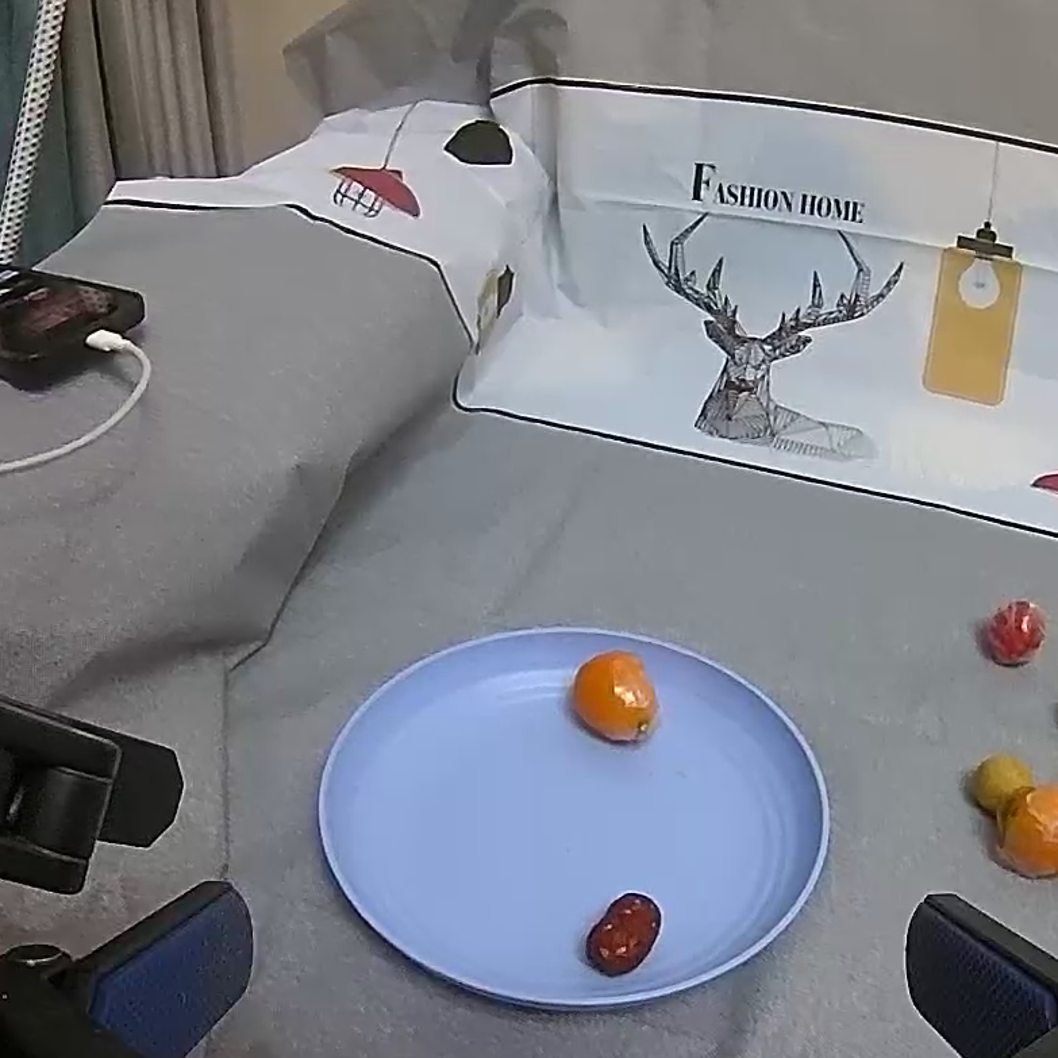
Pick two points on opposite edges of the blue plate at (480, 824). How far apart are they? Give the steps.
Real size ≈ 19.8 cm
Edge pixels: (320, 818), (827, 818)
Size in the image = 827 - 320 = 507 px
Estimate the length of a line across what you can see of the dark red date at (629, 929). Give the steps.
Real size ≈ 3.3 cm
Edge pixels: (598, 970), (652, 900)
Size in the image = √((652 - 598)² + (970 - 900)²) = 88 px
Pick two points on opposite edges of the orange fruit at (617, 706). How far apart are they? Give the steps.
Real size ≈ 4.1 cm
Edge pixels: (593, 657), (634, 740)
Size in the image = √((634 - 593)² + (740 - 657)²) = 93 px
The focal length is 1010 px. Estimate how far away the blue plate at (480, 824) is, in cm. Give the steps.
Depth = focal length · real size / size in the image = 1010 · 19.8 / 507 = 39.4 cm
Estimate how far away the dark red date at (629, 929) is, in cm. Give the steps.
Depth = focal length · real size / size in the image = 1010 · 3.3 / 88 = 37.9 cm
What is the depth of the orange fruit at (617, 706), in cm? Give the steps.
Depth = focal length · real size / size in the image = 1010 · 4.1 / 93 = 44.5 cm
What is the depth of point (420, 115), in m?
0.721
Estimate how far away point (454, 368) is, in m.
0.627
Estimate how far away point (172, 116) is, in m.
0.930
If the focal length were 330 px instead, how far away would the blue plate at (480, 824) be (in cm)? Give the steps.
Depth = focal length · real size / size in the image = 330 · 19.8 / 507 = 12.9 cm
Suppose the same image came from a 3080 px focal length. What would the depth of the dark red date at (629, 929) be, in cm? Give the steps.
Depth = focal length · real size / size in the image = 3080 · 3.3 / 88 = 115.5 cm
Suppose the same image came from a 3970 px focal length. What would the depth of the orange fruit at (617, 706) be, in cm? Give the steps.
Depth = focal length · real size / size in the image = 3970 · 4.1 / 93 = 175.0 cm
